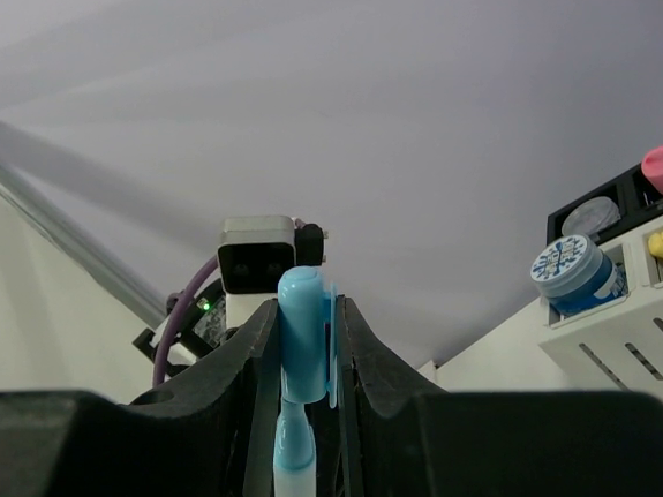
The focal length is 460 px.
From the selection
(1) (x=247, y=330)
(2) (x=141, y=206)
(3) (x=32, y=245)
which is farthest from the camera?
(3) (x=32, y=245)

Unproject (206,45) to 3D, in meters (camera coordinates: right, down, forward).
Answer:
(-0.176, -0.287, 0.640)

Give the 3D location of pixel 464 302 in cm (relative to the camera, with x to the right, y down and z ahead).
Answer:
(21.5, 8.8, 74.1)

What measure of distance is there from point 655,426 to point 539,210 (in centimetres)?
69.7

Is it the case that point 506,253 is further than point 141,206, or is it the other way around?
point 141,206

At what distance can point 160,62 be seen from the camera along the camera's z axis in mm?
658

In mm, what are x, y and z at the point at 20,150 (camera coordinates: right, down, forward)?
(-518, -163, 744)

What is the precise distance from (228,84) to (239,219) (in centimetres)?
47.9

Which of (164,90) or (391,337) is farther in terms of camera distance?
(391,337)

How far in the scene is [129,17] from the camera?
63.7cm

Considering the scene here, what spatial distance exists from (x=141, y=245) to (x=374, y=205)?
0.406 metres

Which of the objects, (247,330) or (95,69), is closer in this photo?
(247,330)

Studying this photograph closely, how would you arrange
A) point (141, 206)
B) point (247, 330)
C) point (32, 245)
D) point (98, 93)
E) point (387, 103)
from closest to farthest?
point (247, 330) < point (387, 103) < point (98, 93) < point (141, 206) < point (32, 245)

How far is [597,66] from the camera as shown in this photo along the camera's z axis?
588mm

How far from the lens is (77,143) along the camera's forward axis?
28.50 inches

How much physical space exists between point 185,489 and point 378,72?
64.3 cm

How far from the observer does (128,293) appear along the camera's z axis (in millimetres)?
802

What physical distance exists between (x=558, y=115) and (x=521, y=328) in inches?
11.93

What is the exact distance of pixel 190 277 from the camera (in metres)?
0.789

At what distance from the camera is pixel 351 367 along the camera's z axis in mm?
89

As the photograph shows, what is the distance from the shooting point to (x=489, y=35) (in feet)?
1.944

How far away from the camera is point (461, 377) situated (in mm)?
696

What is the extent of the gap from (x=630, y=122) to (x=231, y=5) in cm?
55.9
